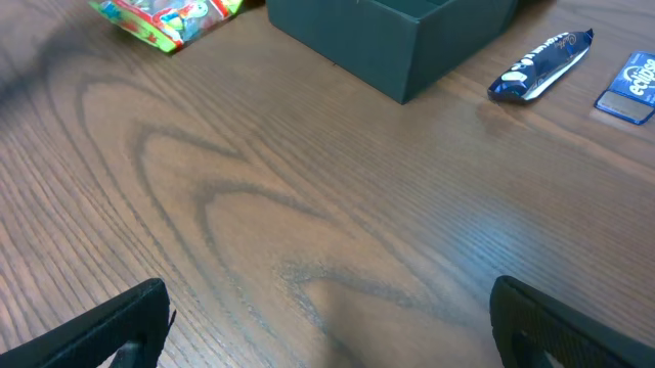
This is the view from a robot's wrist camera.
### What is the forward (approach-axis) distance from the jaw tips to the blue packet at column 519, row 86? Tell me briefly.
Roughly 8.6 inches ahead of the tips.

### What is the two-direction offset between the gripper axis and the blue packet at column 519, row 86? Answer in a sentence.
Translate 6.5 inches to the right and 1.2 inches up.

